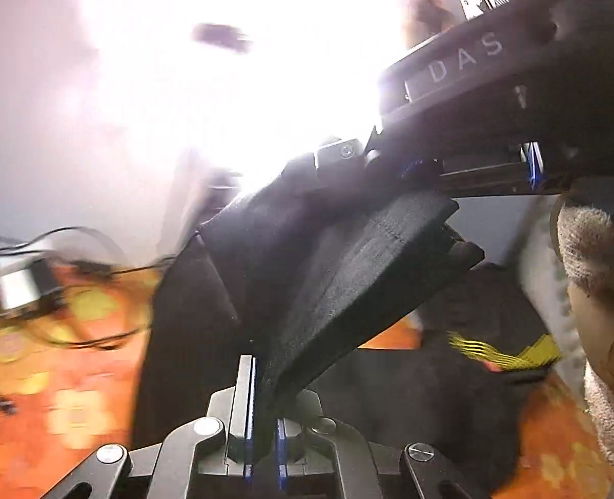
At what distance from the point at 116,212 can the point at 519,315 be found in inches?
26.16

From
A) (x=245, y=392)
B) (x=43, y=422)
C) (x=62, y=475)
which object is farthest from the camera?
(x=43, y=422)

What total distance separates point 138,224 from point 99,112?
177 millimetres

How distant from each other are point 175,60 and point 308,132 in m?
0.209

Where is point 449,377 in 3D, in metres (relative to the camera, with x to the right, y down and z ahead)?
(0.186, 0.155, 0.349)

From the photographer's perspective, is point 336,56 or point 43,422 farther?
point 336,56

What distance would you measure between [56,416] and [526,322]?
0.656m

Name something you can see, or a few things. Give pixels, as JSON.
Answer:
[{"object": "black pants", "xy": [352, 271]}]

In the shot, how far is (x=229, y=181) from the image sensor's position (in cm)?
33.9

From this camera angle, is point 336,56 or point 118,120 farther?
point 336,56

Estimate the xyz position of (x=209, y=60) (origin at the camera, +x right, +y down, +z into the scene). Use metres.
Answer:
(-0.114, -0.247, 0.341)

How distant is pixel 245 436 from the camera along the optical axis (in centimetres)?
6.9

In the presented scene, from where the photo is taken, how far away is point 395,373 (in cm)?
35.6

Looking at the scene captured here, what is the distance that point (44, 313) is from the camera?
285 millimetres

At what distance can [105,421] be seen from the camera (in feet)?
0.680

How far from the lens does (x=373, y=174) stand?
131 millimetres

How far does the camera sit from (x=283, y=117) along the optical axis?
412 millimetres

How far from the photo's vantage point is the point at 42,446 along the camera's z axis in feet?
0.514
